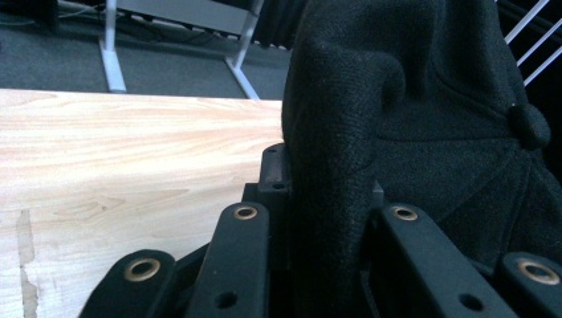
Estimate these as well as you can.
(1) quick q: the spot at pixel x=162, y=78 farther from cam than the dark woven cloth at x=332, y=172? (Y/N)
Solution: Y
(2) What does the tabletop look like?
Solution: Light wood grain
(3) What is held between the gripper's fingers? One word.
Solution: Fabric
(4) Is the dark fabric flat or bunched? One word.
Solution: Bunched
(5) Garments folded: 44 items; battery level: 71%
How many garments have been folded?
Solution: 44 items have been folded.
